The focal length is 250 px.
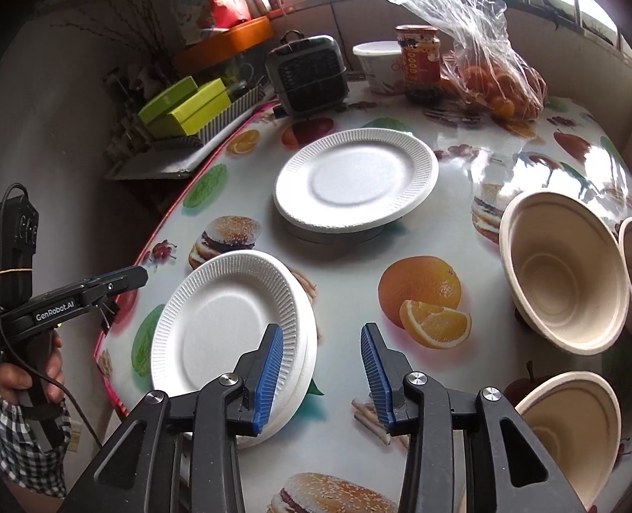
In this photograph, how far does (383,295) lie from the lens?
190 mm

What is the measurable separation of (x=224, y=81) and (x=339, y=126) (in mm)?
440

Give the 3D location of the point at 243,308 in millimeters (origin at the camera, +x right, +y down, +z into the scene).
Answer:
(-62, 44, 211)

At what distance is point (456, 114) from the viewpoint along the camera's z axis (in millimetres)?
297

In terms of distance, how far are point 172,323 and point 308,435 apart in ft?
0.55

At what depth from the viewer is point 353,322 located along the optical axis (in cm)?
18.6

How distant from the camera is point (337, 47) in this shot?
0.30 m

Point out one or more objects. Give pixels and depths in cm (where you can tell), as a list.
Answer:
- bowls [562,274]
- counter [464,183]: 22.5 cm

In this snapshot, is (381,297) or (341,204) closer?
(381,297)

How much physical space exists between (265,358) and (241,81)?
26.63 inches

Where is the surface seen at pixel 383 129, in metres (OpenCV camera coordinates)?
(0.084, -0.162, 0.285)

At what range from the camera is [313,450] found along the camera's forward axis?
14.0 centimetres

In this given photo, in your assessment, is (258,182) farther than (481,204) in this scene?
Yes

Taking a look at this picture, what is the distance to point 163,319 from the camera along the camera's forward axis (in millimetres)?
218

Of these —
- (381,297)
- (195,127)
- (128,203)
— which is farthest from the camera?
(128,203)

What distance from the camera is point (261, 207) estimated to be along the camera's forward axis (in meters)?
0.29

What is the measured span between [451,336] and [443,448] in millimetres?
132

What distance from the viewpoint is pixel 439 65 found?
0.888 ft
